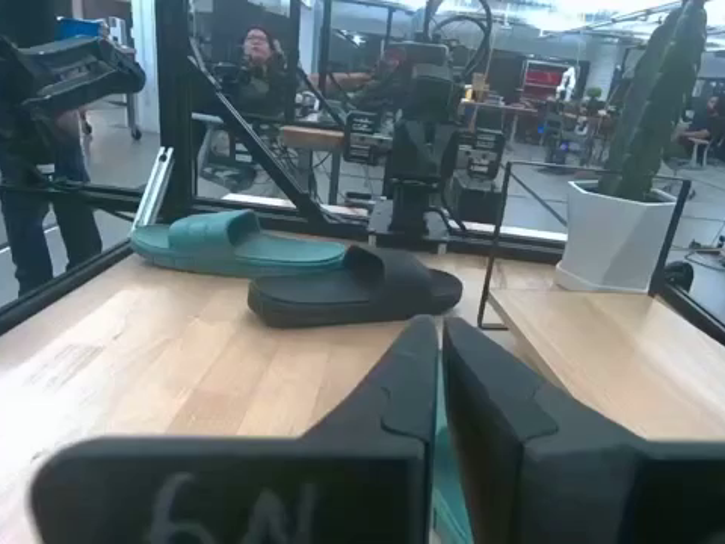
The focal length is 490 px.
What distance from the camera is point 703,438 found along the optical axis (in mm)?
310

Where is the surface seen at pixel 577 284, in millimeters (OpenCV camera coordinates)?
(284, 17, 635)

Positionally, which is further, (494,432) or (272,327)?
(272,327)

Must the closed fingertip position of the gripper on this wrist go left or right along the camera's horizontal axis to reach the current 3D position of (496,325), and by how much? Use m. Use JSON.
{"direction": "right", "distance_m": 0.131}

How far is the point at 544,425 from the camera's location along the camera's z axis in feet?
0.205

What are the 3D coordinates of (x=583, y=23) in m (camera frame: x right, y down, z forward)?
(1.507, -1.692, 3.251)

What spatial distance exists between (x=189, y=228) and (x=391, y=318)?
10.26 inches

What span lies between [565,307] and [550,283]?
184 millimetres

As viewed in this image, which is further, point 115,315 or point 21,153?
point 21,153

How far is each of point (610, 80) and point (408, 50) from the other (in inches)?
132.32

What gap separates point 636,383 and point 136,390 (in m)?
0.386

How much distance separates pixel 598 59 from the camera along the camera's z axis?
3311 millimetres

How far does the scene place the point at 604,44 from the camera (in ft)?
10.739

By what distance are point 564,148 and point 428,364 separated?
12.729 ft

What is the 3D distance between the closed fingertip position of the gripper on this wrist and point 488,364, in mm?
28

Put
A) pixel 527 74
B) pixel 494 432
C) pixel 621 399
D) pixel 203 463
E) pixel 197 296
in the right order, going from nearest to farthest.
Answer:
1. pixel 203 463
2. pixel 494 432
3. pixel 621 399
4. pixel 197 296
5. pixel 527 74

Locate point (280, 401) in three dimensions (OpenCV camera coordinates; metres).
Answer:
(-0.063, 0.100, 0.390)

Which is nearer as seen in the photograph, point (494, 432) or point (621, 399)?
point (494, 432)

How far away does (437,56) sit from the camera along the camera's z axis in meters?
0.592

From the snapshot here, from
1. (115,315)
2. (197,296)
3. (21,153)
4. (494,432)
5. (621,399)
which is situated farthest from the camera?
(21,153)

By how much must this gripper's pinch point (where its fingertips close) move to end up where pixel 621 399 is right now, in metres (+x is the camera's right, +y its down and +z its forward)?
(0.172, 0.075, 0.241)

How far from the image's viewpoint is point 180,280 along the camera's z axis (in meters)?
0.579

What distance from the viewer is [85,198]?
2.614 feet

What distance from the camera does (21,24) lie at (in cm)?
80.9

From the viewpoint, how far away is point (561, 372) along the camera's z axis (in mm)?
380

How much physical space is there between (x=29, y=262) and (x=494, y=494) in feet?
3.112

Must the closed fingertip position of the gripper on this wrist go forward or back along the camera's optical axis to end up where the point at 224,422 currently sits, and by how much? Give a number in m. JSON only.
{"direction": "forward", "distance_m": 0.252}
